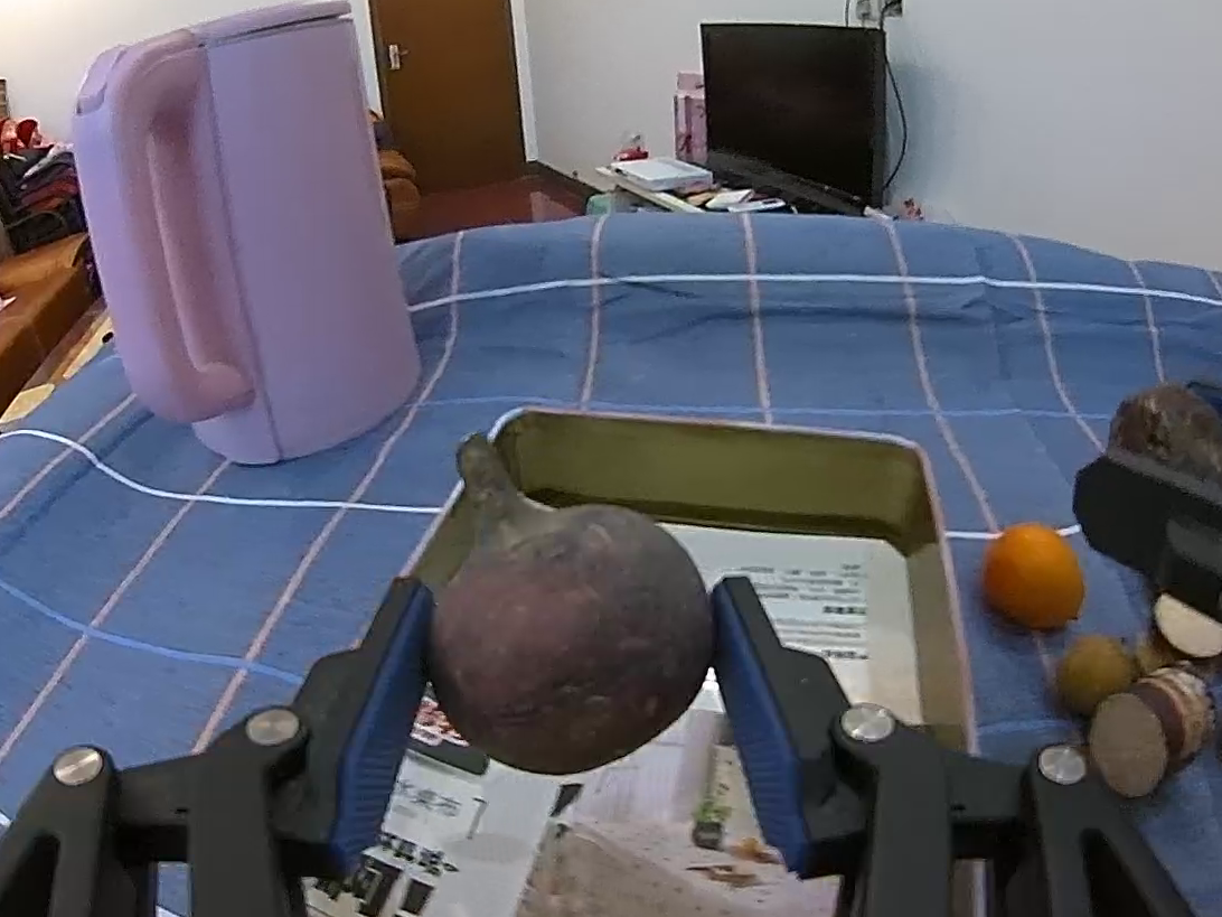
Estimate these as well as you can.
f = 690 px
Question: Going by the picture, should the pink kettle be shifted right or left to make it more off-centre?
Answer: Left.

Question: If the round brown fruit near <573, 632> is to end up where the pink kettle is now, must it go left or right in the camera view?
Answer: Left.

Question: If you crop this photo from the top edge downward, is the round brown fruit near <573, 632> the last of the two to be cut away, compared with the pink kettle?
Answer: Yes.

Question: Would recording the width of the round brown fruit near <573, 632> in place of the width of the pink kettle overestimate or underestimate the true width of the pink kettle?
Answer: Underestimate.

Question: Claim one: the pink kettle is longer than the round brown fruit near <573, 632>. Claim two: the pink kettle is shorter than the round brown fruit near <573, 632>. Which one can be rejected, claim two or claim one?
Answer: Claim two.

